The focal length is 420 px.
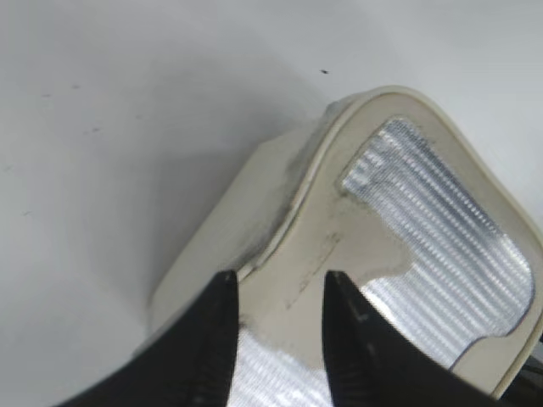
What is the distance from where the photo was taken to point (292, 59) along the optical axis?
1.045 ft

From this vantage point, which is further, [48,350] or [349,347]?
[48,350]

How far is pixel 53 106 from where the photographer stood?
11.30 inches

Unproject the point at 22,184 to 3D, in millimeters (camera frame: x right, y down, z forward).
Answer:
(-169, -4, 285)

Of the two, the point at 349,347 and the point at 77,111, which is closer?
the point at 349,347

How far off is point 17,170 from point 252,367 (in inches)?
8.46

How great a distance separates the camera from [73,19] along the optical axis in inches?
11.26

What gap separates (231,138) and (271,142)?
3.0 cm

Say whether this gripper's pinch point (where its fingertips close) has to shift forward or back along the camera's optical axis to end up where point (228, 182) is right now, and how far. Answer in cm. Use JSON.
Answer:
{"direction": "forward", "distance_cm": 18.8}

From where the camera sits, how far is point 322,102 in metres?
0.324

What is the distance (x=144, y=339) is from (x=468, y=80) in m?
0.326

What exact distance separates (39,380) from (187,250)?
0.133 meters

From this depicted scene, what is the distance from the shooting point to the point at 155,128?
298 mm

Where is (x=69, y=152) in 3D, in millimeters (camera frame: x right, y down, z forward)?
(-139, -26, 289)

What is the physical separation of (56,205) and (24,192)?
2.2 cm

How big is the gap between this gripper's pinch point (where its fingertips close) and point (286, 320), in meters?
0.064

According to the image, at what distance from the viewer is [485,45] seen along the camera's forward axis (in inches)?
13.93

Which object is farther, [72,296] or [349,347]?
[72,296]

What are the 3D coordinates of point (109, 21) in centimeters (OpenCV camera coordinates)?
(-11.2, -11.6, 29.0)

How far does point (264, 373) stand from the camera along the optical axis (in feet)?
0.582

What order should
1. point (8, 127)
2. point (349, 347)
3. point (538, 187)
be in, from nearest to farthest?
1. point (349, 347)
2. point (8, 127)
3. point (538, 187)

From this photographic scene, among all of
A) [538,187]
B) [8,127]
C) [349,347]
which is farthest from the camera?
[538,187]

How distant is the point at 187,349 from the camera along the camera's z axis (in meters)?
0.078

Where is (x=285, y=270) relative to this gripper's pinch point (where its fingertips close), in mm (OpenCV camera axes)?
(4, 3, 58)

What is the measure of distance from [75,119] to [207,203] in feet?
0.349

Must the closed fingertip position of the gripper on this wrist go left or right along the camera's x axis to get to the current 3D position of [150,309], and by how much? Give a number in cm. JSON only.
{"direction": "left", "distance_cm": 8.9}

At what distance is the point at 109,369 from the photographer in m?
0.298
